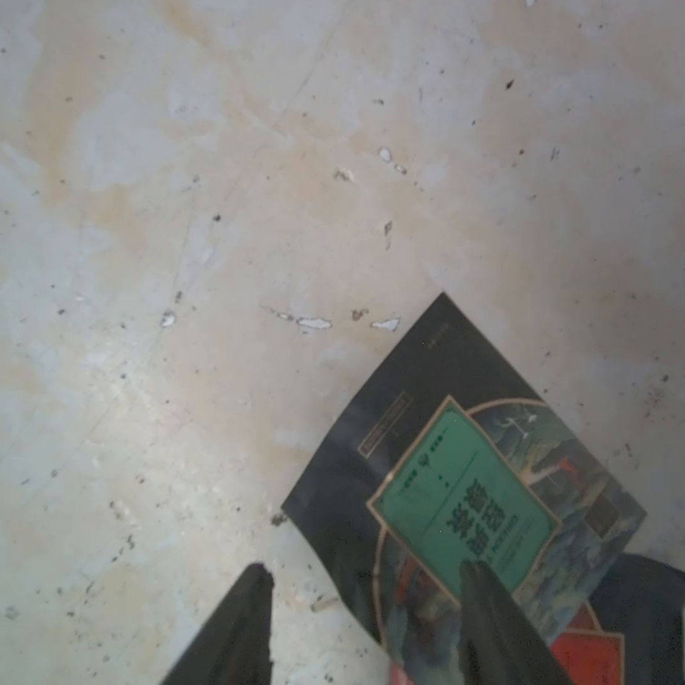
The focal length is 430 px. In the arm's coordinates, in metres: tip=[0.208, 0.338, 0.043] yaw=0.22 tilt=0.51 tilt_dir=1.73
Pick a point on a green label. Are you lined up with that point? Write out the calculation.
Green label: pixel (455, 504)
Spot straight below the gripper: (369, 529)
Gap right in the picture ≈ 0.024 m
Gap up in the picture ≈ 0.007 m
Picture right, in the arm's axes = (cos(yaw), sin(yaw)) = (cos(0.22), sin(0.22)) = (0.976, 0.218)
Picture up, in the arm's axes = (-sin(yaw), cos(yaw)) = (-0.218, 0.976)
Move = gap right * picture right + gap up * picture up = 0.024 * (0.976, 0.218) + 0.007 * (-0.218, 0.976) = (0.022, 0.012) m
New position = tip + move = (0.208, 0.338) + (0.022, 0.012) = (0.230, 0.350) m
Distance to move = sqrt(0.022^2 + 0.012^2) = 0.025 m
Lined up (within 0.02 m)? 0.025 >= 0.02, so no
